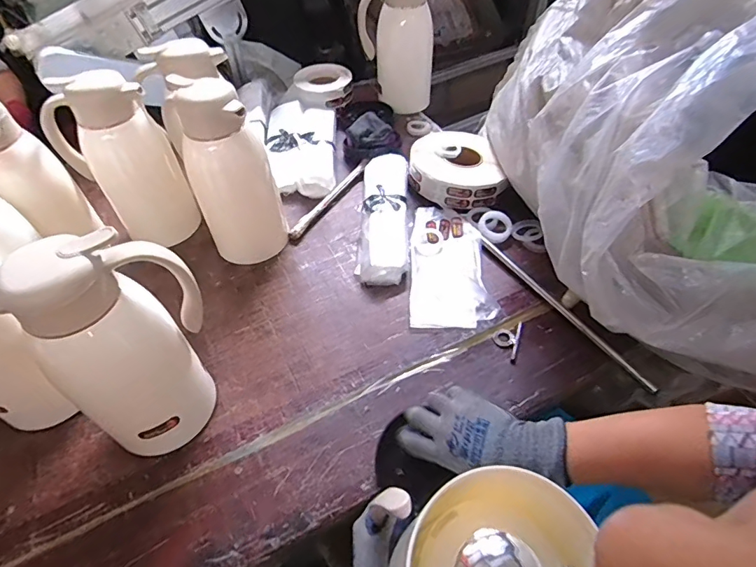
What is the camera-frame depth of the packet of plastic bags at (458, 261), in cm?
79.4
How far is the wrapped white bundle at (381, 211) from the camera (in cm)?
86.8
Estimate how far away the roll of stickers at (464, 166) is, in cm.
91.8
